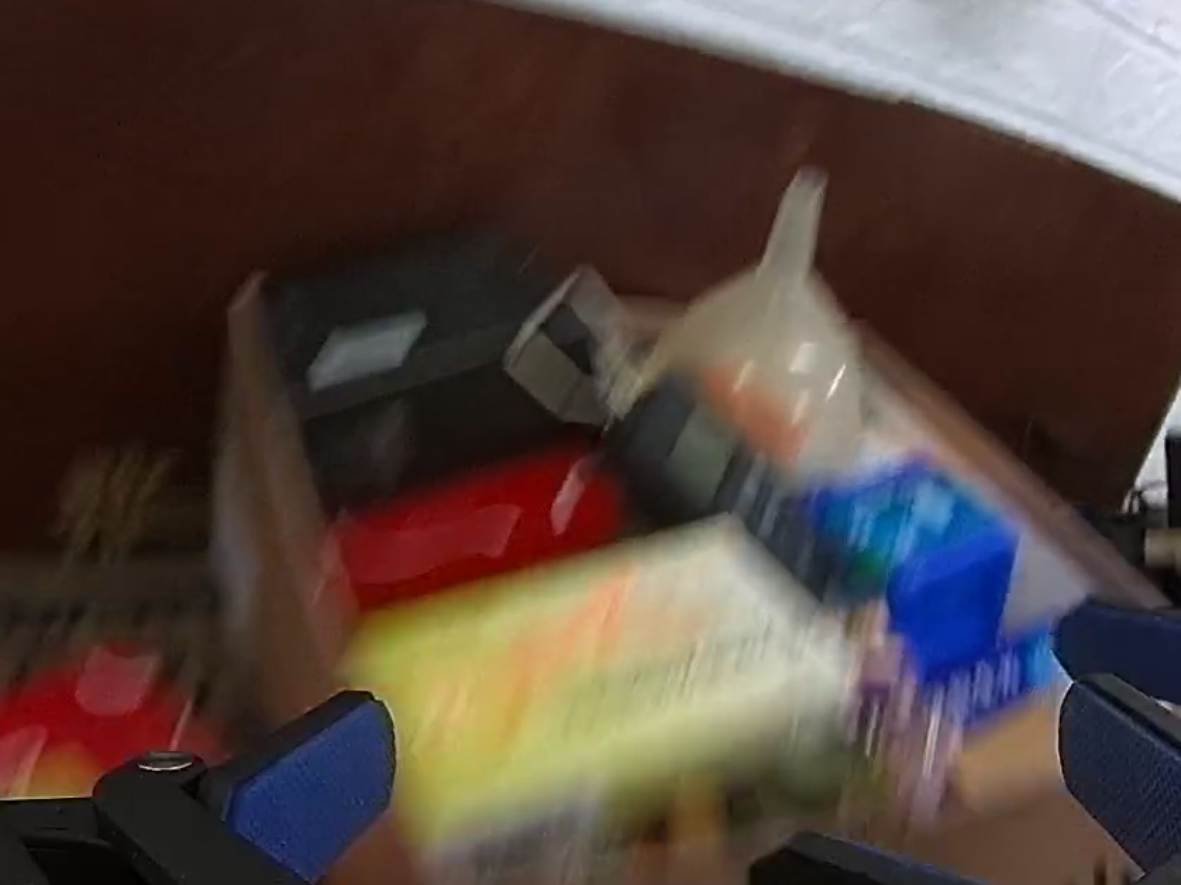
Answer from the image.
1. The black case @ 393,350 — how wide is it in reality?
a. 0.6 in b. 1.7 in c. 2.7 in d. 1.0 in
c.
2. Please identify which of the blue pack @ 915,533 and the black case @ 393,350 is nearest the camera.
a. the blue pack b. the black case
b.
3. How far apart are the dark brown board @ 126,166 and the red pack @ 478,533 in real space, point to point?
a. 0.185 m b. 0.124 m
a.
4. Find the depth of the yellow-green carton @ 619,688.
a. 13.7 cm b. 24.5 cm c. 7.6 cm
b.
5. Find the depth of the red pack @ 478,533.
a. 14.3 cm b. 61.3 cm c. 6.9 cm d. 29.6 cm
d.
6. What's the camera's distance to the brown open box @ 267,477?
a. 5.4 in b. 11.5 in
b.
